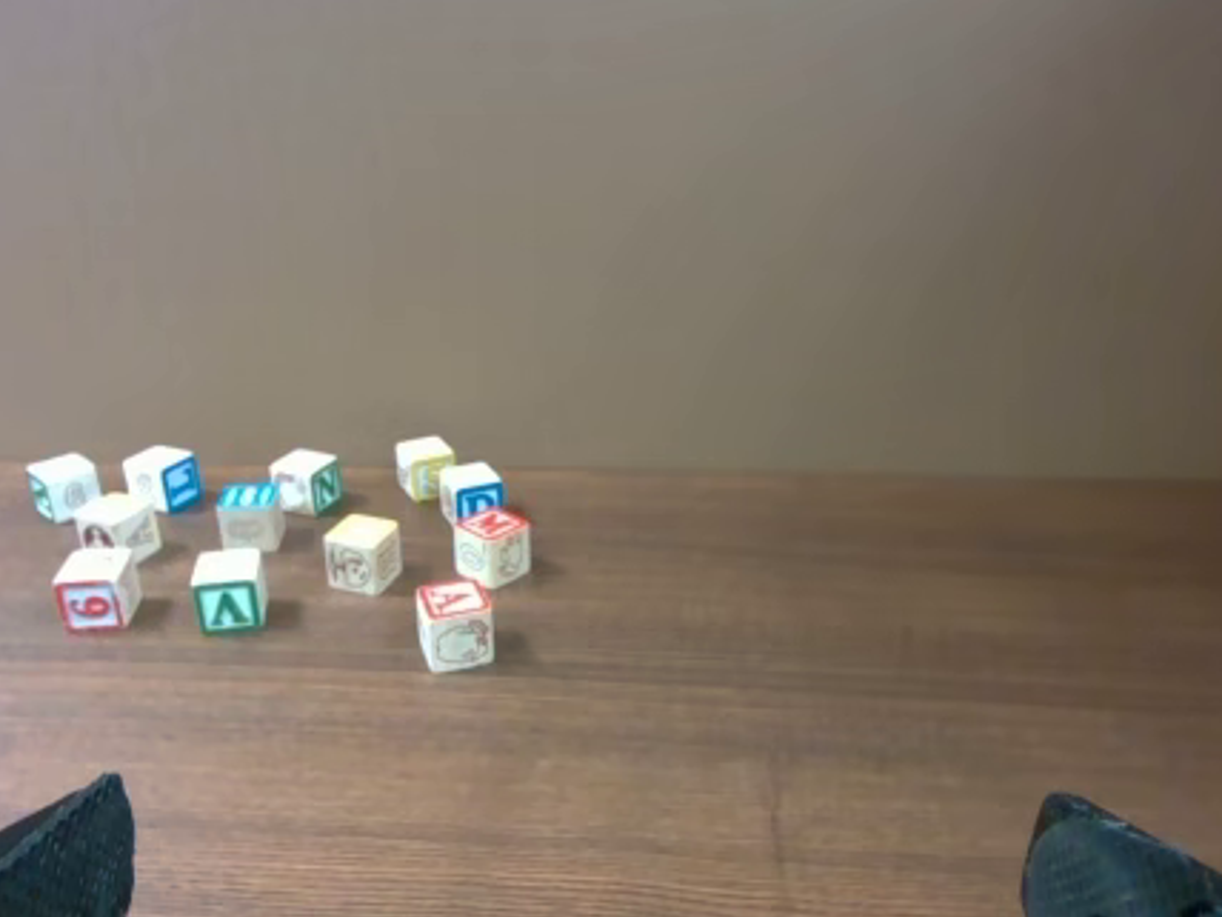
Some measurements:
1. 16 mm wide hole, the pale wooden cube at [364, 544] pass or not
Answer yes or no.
No
